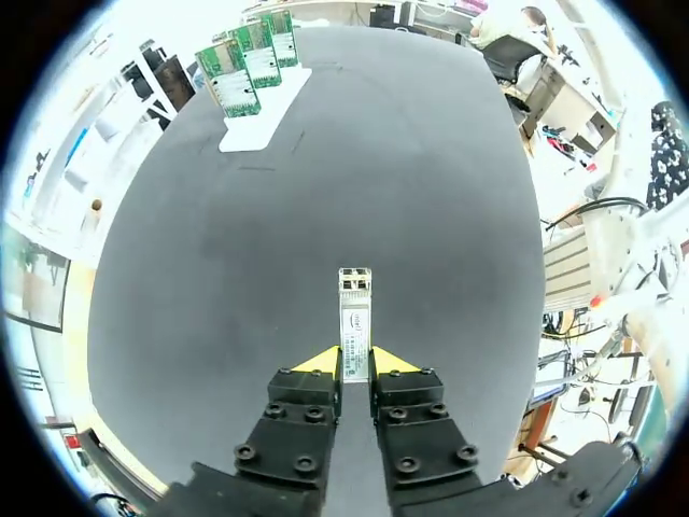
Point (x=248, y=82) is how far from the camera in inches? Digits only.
6.9
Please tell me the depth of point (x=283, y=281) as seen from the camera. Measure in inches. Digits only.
7.8
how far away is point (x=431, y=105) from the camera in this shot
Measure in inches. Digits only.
10.9
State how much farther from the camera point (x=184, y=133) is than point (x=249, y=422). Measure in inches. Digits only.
4.5
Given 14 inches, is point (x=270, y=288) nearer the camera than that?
Yep.
